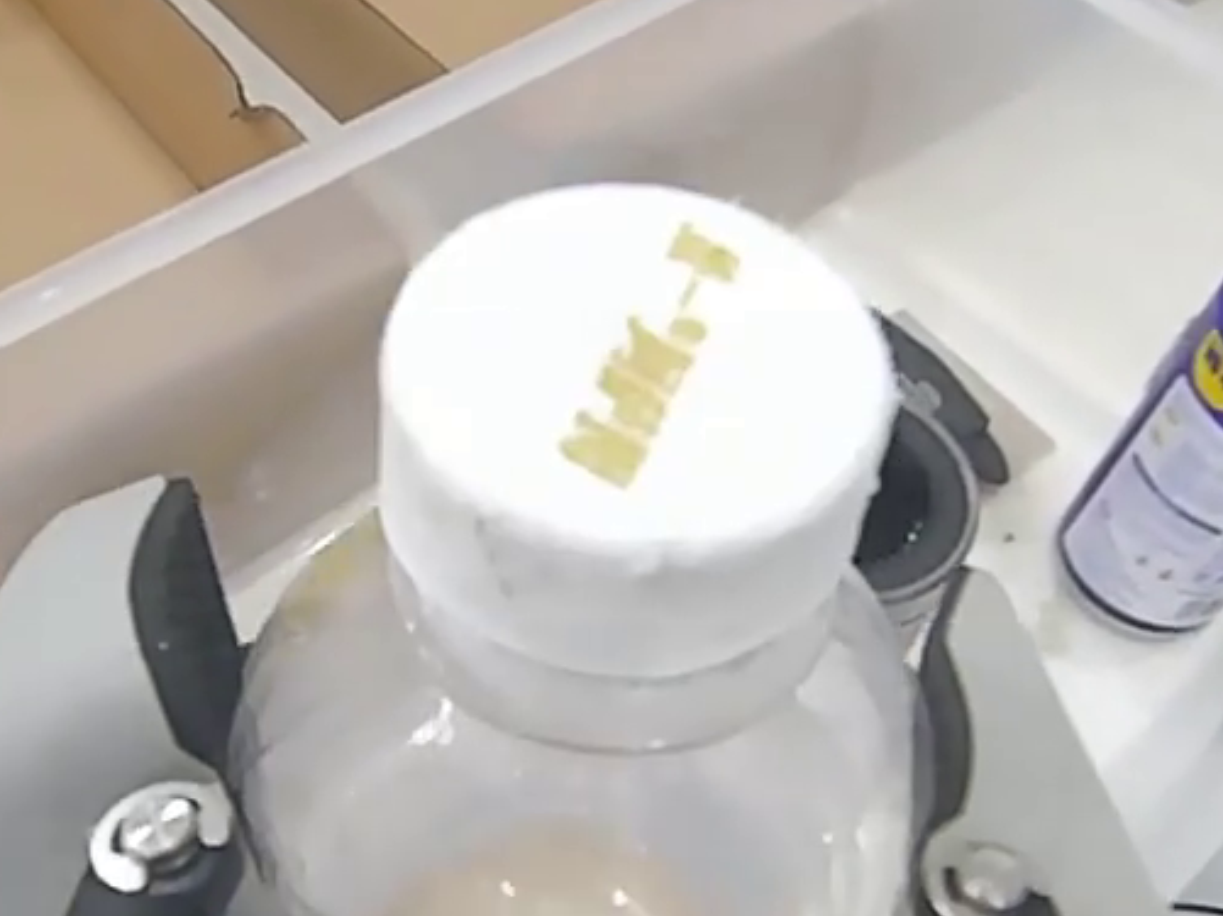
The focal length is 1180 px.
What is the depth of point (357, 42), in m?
0.32
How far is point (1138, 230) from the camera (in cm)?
29.8
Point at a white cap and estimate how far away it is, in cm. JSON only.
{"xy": [635, 409], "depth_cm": 7.8}
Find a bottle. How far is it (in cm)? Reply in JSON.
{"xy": [570, 768], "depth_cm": 9.2}
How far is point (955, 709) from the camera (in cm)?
11.1
